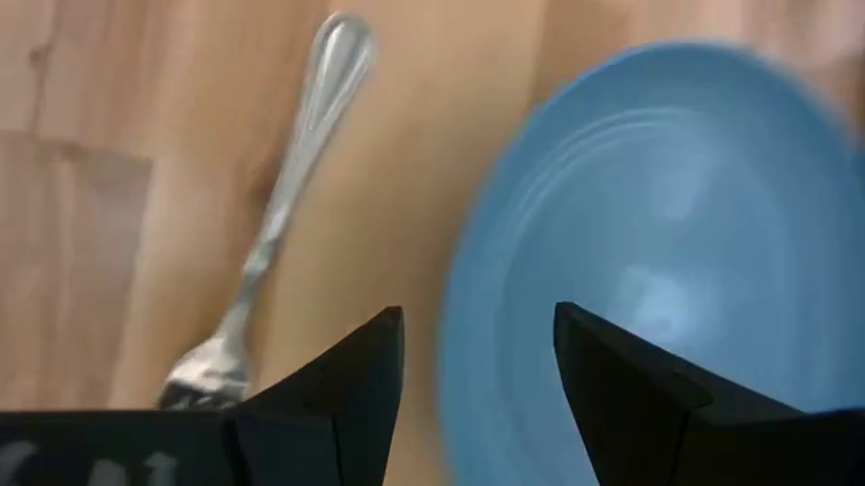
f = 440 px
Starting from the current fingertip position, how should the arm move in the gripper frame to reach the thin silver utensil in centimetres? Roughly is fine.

left 9 centimetres, then down 4 centimetres, then forward 2 centimetres

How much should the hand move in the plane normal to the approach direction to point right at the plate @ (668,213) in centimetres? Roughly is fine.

right 10 centimetres, then up 0 centimetres

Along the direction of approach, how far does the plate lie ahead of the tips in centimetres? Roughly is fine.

approximately 10 centimetres

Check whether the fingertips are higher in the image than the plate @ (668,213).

no

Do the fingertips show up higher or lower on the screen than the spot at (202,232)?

lower

